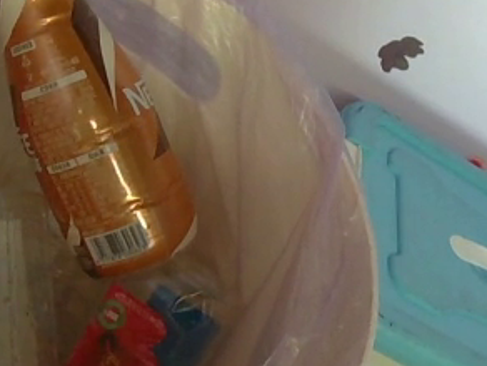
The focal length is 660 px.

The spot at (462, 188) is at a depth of 0.575 meters.
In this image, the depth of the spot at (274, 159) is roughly 0.296 meters.
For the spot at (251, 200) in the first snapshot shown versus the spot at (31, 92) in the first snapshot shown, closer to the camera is the spot at (31, 92) in the first snapshot shown.
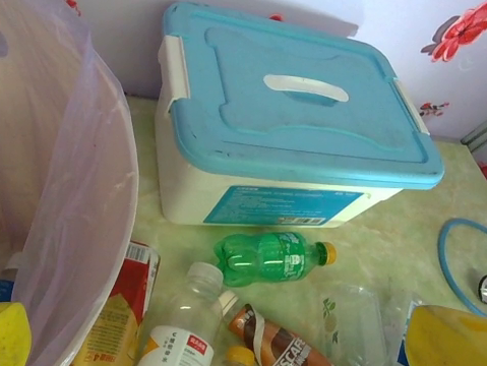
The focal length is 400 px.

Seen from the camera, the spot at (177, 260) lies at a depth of 0.483 meters.
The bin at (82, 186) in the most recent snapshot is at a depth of 0.177 meters.
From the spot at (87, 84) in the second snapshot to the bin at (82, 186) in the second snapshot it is 0.053 meters.
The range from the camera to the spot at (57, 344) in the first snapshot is 0.304 meters.
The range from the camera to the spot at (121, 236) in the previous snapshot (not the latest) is 0.280 meters.
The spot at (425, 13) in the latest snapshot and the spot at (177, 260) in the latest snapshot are 0.512 meters apart.
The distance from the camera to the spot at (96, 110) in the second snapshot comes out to 0.189 meters.
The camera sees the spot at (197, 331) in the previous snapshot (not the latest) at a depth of 0.307 meters.
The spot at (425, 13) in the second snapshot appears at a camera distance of 0.611 meters.
